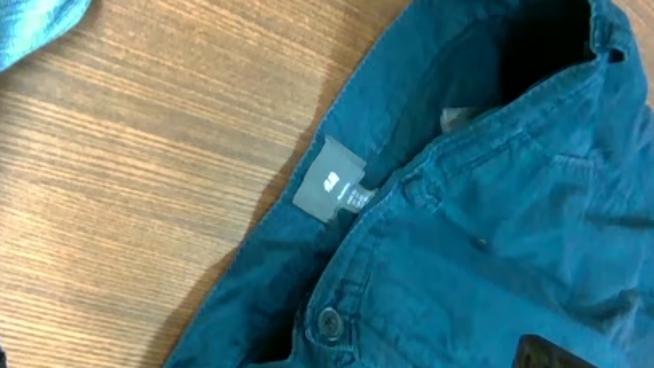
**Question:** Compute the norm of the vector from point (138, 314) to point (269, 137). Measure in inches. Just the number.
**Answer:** 4.4

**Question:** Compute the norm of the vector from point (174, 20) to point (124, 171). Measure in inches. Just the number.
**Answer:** 2.9

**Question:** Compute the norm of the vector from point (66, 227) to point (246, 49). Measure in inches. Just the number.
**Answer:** 4.8

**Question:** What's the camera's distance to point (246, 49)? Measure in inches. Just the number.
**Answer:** 10.0

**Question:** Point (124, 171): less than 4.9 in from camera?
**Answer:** no

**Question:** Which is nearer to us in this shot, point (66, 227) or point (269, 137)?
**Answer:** point (66, 227)

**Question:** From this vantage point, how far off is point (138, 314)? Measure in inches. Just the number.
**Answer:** 9.9

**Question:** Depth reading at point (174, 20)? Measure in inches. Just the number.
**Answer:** 9.2

